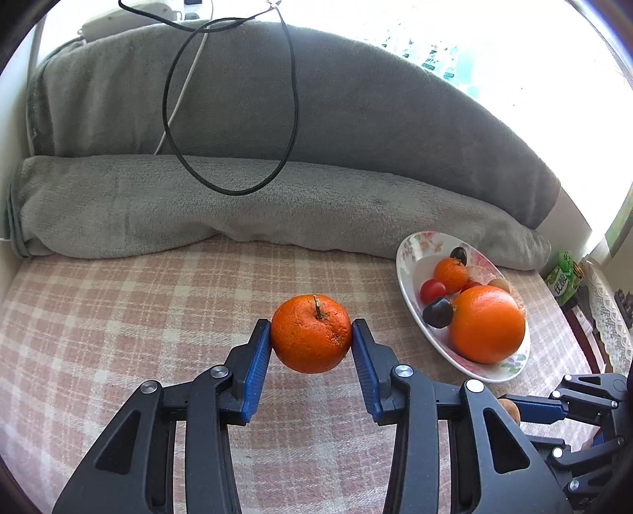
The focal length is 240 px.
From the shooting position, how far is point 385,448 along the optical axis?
4.68 inches

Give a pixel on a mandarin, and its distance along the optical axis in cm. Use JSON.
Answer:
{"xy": [311, 334], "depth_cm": 10.3}

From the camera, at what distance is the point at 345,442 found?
0.12 metres

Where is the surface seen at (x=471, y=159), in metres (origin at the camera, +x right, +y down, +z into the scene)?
(0.194, -0.125, 0.230)

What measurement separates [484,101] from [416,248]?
0.56 m

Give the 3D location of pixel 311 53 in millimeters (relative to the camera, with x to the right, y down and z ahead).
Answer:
(0, -168, 142)

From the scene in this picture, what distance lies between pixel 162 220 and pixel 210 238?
0.171 ft

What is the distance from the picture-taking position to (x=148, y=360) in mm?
123

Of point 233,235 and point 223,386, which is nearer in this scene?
point 223,386

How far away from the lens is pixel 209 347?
0.471 feet

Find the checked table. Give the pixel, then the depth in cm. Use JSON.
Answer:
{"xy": [119, 316], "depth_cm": 13.4}

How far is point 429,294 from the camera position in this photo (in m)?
0.20

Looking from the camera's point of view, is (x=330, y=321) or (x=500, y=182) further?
(x=500, y=182)

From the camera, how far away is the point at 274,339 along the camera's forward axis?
0.11 meters

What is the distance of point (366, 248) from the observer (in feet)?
0.76

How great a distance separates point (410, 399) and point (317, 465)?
3.57 inches

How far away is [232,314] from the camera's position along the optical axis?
165 millimetres

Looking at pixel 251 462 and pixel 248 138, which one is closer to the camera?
pixel 251 462

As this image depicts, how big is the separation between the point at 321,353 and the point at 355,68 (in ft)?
0.70
